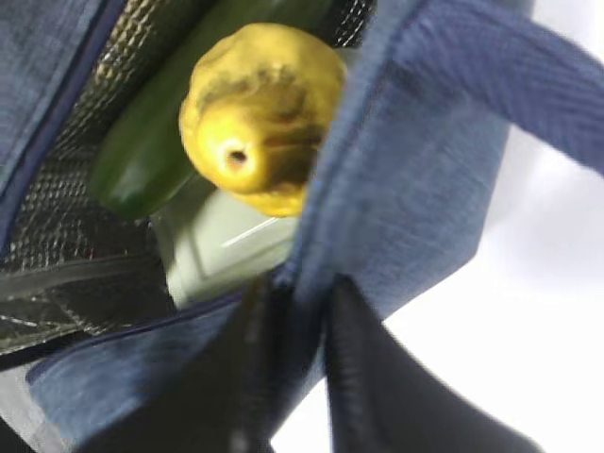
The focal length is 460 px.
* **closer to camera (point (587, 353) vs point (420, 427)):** point (420, 427)
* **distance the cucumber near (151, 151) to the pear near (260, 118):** 7.3cm
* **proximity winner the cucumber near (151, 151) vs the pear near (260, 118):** the pear
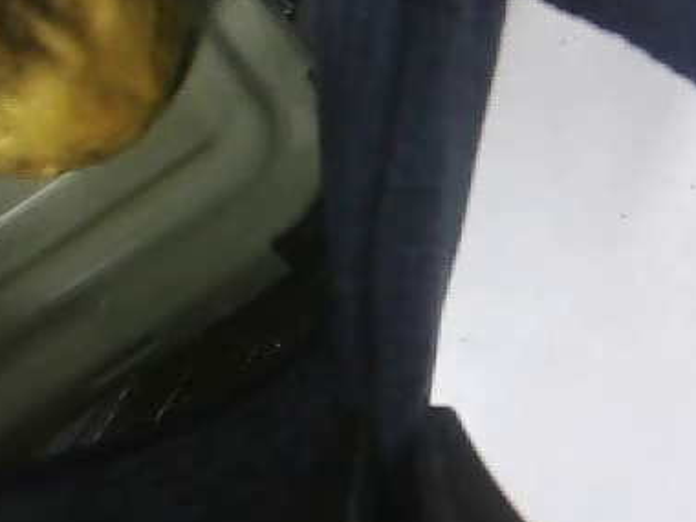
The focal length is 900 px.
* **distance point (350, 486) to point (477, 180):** 19.0cm
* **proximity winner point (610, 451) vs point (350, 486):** point (350, 486)
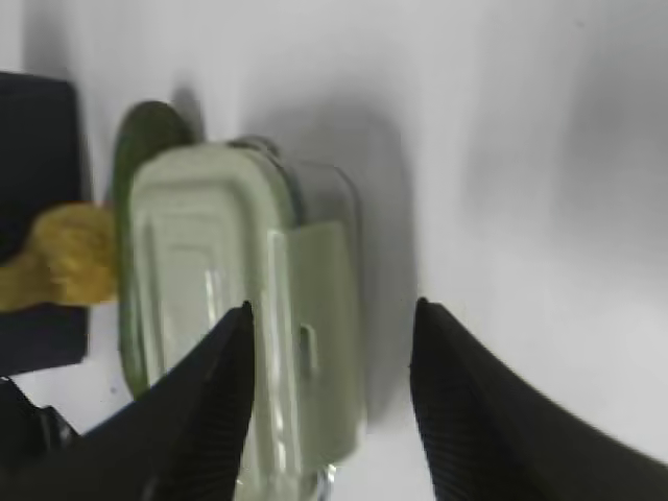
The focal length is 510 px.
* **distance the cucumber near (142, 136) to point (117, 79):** 10.0cm
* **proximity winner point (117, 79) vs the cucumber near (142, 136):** the cucumber near (142, 136)
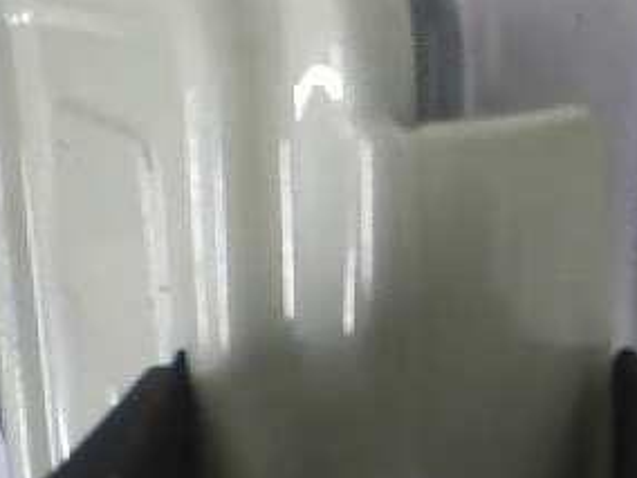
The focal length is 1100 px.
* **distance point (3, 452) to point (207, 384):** 25.7cm
